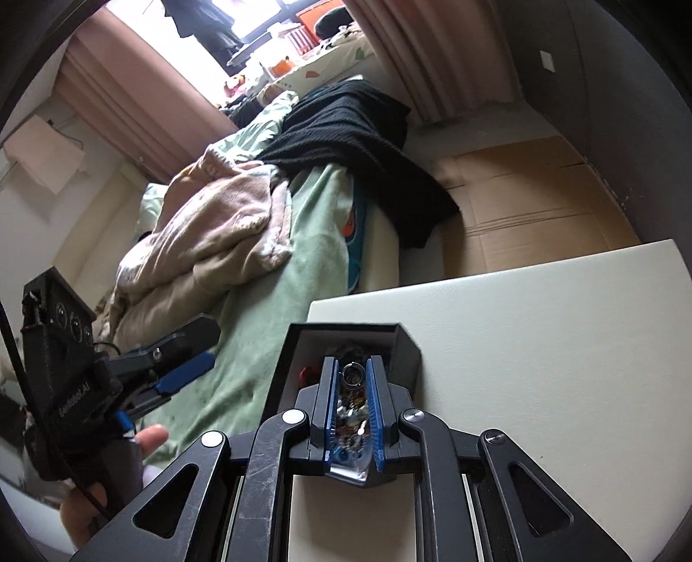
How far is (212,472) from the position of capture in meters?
0.049

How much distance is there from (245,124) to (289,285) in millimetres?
1559

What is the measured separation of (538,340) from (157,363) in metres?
0.251

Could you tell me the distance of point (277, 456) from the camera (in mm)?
59

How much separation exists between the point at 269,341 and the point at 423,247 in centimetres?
66.5

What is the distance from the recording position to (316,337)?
0.239m

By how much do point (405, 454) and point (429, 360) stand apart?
0.158m

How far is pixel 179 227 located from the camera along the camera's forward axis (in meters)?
0.436

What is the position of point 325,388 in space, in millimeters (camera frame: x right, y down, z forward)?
(-10, 34, 97)

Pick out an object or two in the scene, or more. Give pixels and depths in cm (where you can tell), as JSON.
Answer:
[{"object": "open box", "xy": [407, 342], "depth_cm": 18.9}, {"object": "small metal ring", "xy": [353, 375]}]

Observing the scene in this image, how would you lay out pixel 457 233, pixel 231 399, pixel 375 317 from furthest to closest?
pixel 457 233 > pixel 231 399 > pixel 375 317

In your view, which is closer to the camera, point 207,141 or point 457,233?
point 457,233

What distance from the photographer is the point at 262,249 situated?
1.260 feet

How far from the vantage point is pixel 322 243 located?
15.88 inches

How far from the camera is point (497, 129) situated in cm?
94.8

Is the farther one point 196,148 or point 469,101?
point 196,148

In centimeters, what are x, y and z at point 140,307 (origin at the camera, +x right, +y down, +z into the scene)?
(-52.4, 2.4, 51.7)

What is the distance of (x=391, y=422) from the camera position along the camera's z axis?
7.4cm
